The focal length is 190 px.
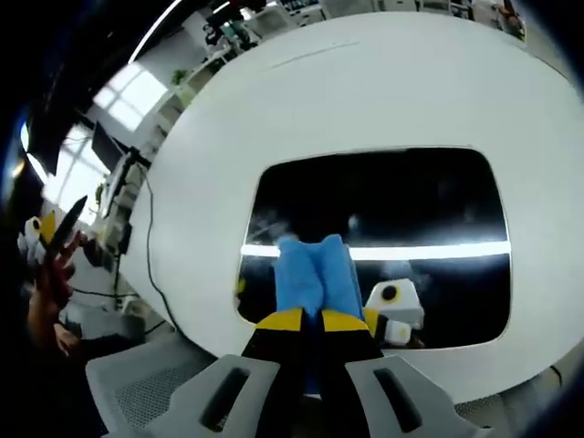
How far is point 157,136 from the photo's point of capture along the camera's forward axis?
328.6 cm

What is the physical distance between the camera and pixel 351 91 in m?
0.207

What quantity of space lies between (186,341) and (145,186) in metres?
0.562

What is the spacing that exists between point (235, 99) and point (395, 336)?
1.657ft

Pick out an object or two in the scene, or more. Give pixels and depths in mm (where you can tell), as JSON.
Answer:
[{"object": "dark rectangular mirror", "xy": [383, 210]}, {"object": "white table", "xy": [383, 82], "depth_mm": 192}, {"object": "blue cleaning cloth", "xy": [315, 274], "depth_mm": 114}]

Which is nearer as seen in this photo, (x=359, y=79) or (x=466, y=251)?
(x=466, y=251)

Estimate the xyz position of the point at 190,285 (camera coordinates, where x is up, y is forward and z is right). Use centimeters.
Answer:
(-7.6, 20.1, -13.9)

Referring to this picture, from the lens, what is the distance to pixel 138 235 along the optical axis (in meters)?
0.362

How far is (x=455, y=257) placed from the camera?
9.8 centimetres

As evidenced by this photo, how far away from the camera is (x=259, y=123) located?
0.861ft

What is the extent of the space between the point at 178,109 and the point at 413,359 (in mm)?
4997

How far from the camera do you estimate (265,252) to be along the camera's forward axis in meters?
0.165

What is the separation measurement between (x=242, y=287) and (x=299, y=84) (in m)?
0.322

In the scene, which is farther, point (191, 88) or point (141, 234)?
point (191, 88)

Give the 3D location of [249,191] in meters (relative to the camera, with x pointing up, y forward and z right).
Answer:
(0.037, 0.209, -0.060)

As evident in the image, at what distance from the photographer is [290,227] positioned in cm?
16.3

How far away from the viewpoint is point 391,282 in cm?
11.4

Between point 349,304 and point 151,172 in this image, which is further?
point 151,172
